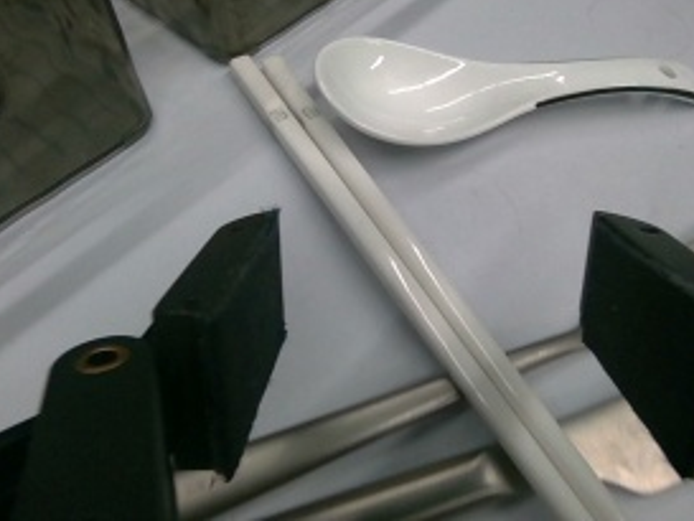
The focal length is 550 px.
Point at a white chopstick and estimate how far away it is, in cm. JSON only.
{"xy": [555, 471], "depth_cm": 12.2}
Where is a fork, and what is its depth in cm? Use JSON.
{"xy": [291, 451], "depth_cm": 12.2}
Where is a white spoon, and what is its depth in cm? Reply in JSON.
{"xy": [418, 95], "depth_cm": 17.1}
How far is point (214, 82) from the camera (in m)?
0.185
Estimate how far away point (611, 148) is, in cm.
17.8
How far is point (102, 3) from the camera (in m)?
0.138
